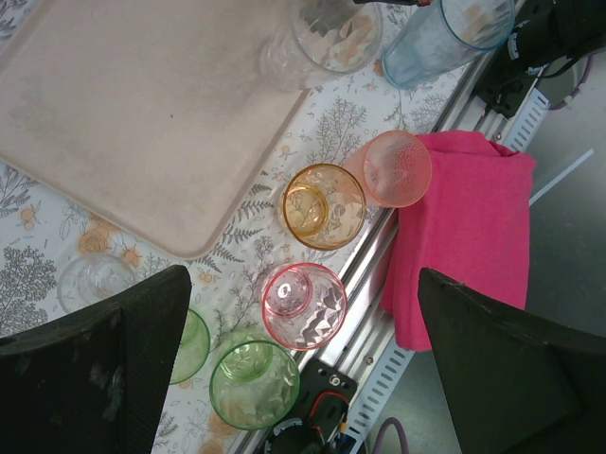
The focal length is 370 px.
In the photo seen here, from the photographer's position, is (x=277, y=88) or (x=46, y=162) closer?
(x=46, y=162)

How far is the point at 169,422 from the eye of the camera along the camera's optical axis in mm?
406

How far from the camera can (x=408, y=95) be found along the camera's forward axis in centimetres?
47.8

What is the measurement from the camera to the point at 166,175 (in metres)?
0.399

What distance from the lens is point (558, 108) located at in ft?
1.769

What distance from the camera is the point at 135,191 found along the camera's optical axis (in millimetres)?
392

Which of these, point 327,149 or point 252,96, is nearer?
point 252,96

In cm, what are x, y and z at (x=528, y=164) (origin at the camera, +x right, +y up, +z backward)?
(29.4, 8.2, -47.1)

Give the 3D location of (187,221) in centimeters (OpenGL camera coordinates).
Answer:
(-12.2, 0.7, -40.5)

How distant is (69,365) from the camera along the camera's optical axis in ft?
0.242

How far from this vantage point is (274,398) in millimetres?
377

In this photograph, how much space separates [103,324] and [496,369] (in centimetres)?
9.4

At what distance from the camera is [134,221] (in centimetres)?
39.2

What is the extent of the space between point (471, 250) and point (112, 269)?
16.02 inches

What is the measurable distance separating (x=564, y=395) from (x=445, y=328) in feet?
0.179

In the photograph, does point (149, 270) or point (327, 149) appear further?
point (327, 149)

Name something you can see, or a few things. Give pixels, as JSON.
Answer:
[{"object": "pink glass", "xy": [303, 305]}, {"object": "small clear glass", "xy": [96, 280]}]

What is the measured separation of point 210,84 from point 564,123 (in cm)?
50.9
